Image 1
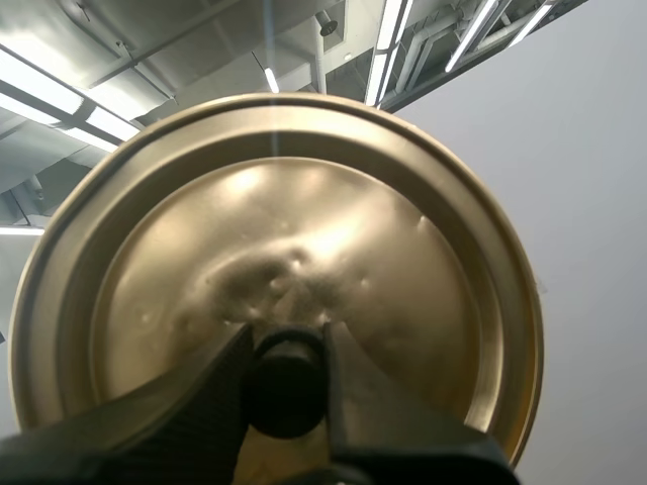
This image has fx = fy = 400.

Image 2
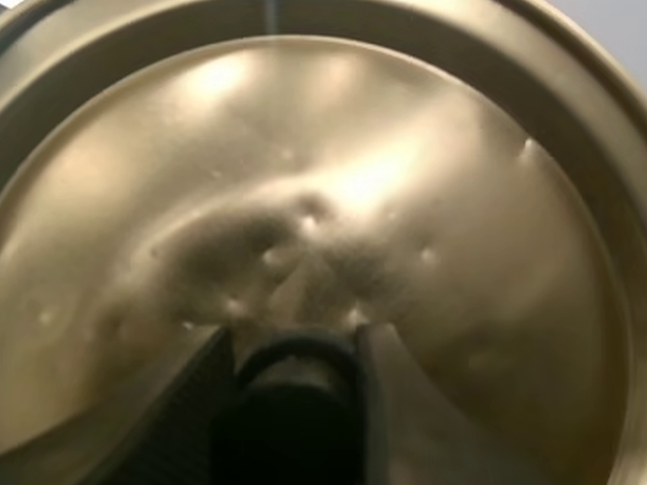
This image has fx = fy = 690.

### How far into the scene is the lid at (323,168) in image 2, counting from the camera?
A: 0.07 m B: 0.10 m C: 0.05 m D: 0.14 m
D

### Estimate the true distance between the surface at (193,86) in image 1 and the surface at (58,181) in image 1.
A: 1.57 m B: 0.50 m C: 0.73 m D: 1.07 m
D

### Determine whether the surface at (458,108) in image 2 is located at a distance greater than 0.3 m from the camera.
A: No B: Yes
A

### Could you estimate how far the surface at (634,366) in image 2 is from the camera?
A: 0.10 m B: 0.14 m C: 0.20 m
B

